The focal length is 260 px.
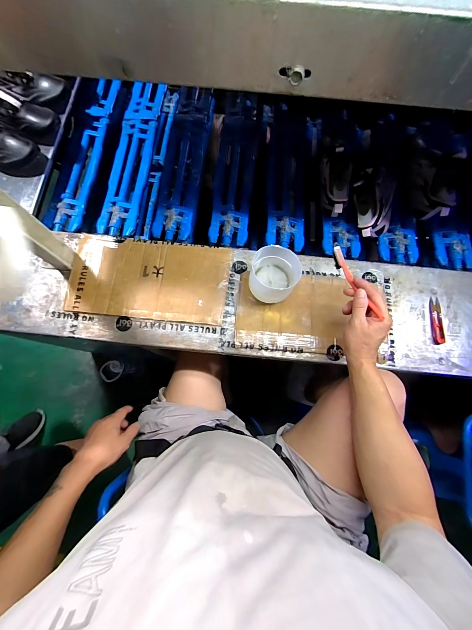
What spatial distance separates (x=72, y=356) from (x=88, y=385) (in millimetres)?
167

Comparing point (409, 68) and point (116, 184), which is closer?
point (409, 68)

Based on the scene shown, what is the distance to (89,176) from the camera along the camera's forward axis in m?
0.674

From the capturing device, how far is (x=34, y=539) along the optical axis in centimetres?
34.8

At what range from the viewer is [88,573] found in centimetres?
19.4

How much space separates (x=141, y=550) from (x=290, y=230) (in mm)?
614

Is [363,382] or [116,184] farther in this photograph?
[116,184]

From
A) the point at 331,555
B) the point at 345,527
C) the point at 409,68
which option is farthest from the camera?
the point at 345,527

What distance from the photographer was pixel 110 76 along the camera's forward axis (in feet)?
0.973

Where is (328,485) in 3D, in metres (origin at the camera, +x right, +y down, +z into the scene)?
(0.161, 0.296, 0.446)

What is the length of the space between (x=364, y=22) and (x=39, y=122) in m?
0.698

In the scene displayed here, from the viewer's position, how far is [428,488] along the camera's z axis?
14.34 inches

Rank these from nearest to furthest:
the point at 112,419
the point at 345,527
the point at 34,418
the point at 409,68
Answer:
1. the point at 409,68
2. the point at 345,527
3. the point at 112,419
4. the point at 34,418

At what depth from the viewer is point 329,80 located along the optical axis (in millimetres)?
281

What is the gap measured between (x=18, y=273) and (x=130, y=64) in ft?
0.850

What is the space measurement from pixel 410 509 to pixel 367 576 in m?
0.176

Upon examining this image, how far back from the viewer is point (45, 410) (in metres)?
1.140

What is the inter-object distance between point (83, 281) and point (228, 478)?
47.6 cm

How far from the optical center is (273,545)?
23.4cm

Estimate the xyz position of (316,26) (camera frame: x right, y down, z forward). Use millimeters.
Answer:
(76, -273, 242)

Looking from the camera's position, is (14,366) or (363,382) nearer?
(363,382)

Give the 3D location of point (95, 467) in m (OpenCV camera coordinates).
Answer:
(-0.238, 0.257, 0.433)

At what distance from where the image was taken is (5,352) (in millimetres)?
1175
